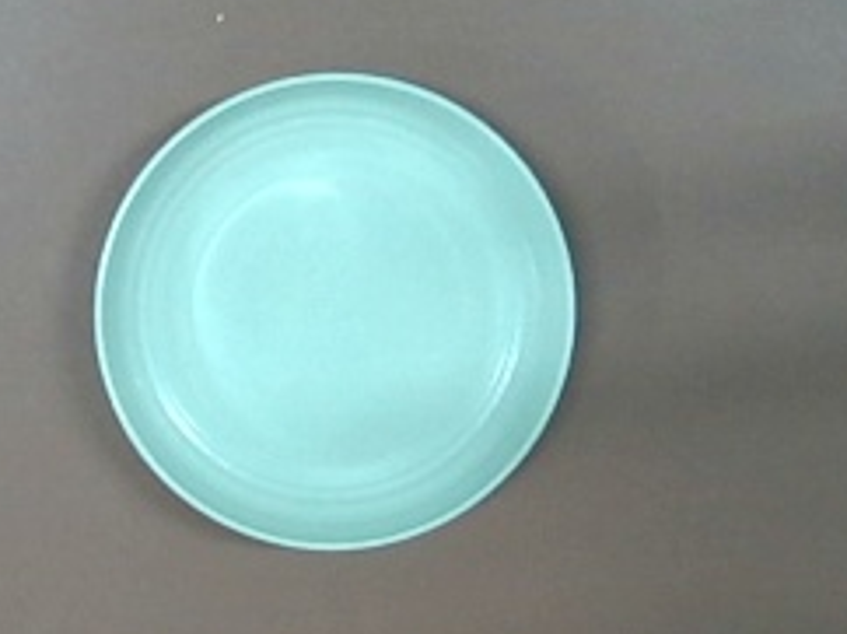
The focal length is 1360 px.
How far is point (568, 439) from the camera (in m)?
0.552
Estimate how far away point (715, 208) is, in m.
0.535
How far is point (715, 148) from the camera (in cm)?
53.2
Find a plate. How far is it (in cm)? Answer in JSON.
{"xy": [337, 271], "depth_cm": 54.5}
